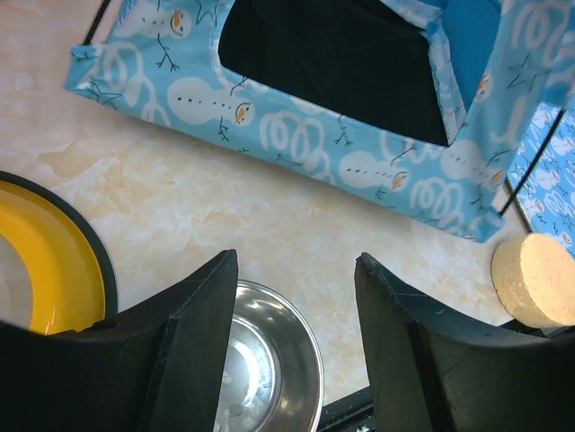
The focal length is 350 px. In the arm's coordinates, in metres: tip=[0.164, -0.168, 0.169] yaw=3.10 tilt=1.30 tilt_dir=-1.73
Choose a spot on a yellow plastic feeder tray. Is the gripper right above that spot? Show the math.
Yellow plastic feeder tray: pixel (63, 254)
Spot straight below the gripper: (220, 312)
Error right in the image ≈ -0.112 m
Error up in the image ≈ 0.025 m
Image right, in the arm's axes = (cos(yaw), sin(yaw)) = (cos(3.10), sin(3.10)) = (-0.999, 0.042)
Image up, in the arm's axes = (-sin(yaw), cos(yaw)) = (-0.042, -0.999)
Move = error right × image right + error up × image up = -0.112 × (-0.999, 0.042) + 0.025 × (-0.042, -0.999) = (0.111, -0.030) m
Target = tip + move = (0.164, -0.168) + (0.111, -0.030) = (0.275, -0.198) m
Distance to move = √(0.111² + (-0.030)²) = 0.115 m
Lined up (within 0.02 m)? 0.115 ≥ 0.02, so no
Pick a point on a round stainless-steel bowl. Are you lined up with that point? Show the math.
Round stainless-steel bowl: pixel (272, 382)
Spot straight below the gripper: (220, 312)
Error right in the image ≈ 0.046 m
Error up in the image ≈ -0.051 m
Image right, in the arm's axes = (cos(yaw), sin(yaw)) = (cos(3.10), sin(3.10)) = (-0.999, 0.042)
Image up, in the arm's axes = (-sin(yaw), cos(yaw)) = (-0.042, -0.999)
Move = error right × image right + error up × image up = 0.046 × (-0.999, 0.042) + (-0.051) × (-0.042, -0.999) = (-0.044, 0.053) m
Target = tip + move = (0.164, -0.168) + (-0.044, 0.053) = (0.120, -0.115) m
Distance to move = √((-0.044)² + 0.053²) = 0.069 m
Lined up (within 0.02 m)? 0.069 ≥ 0.02, so no
